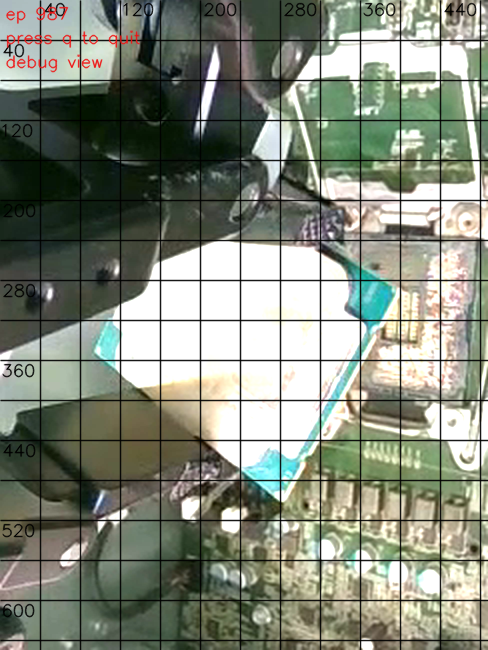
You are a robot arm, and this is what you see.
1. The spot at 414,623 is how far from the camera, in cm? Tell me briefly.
Roughly 29.8 centimetres from the viewpoint.
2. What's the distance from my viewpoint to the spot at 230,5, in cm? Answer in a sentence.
That's 8.7 centimetres.
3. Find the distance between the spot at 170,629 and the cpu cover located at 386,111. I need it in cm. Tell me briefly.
Around 23.5 centimetres.
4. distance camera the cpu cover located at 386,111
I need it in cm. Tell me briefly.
29.8 centimetres or so.
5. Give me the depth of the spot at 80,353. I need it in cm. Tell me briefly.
28.9 centimetres.
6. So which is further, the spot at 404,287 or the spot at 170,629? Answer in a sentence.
My answer is the spot at 170,629.
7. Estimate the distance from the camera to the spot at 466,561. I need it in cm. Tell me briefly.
Estimated at 28.8 centimetres.
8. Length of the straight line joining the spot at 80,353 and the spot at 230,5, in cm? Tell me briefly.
About 21.5 centimetres apart.
